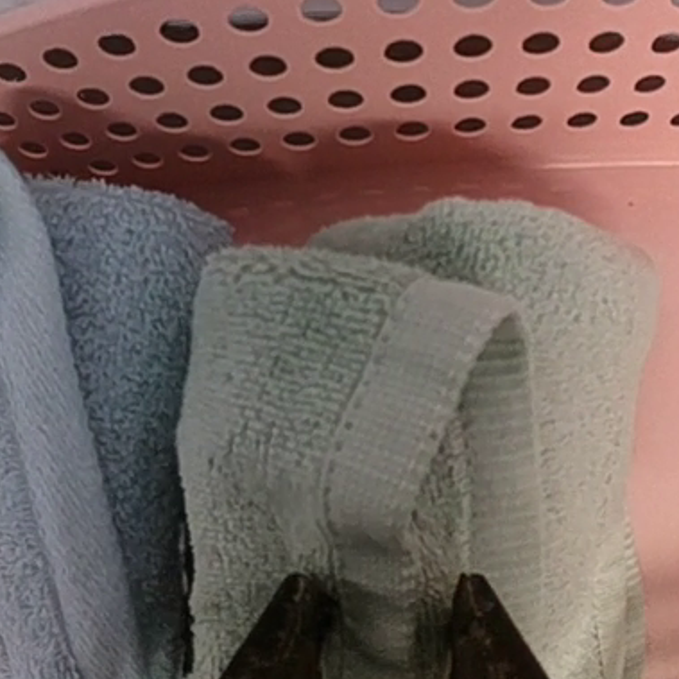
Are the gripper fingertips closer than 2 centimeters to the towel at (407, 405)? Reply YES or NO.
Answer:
NO
